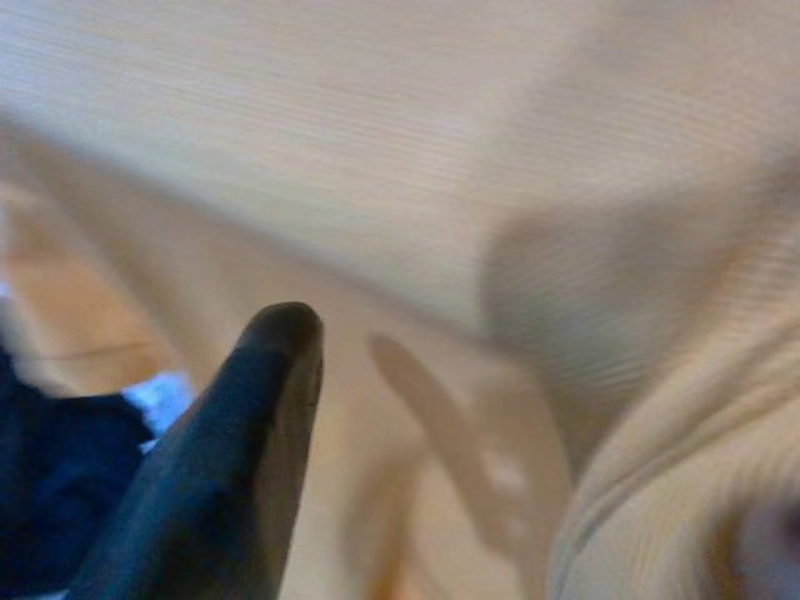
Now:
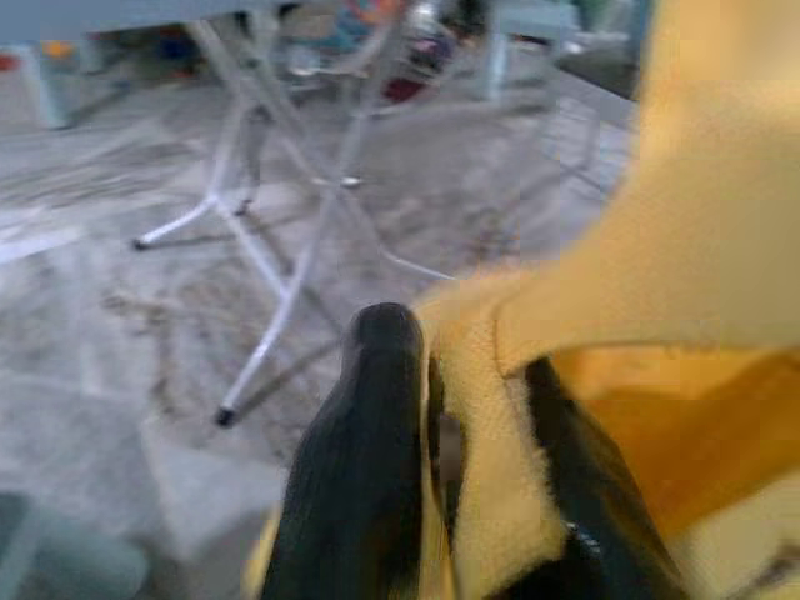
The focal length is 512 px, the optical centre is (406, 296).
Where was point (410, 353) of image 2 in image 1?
on the gripper
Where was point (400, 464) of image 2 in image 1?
on the gripper
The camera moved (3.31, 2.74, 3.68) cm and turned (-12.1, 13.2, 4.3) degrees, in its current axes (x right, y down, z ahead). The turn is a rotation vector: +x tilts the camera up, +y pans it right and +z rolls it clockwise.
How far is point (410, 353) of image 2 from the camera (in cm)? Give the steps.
In image 1: it moves with the camera, so can't triangulate
Depth by eye ~ 6.9 cm
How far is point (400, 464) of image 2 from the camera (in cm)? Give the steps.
In image 1: it moves with the camera, so can't triangulate
Depth by eye ~ 5.7 cm
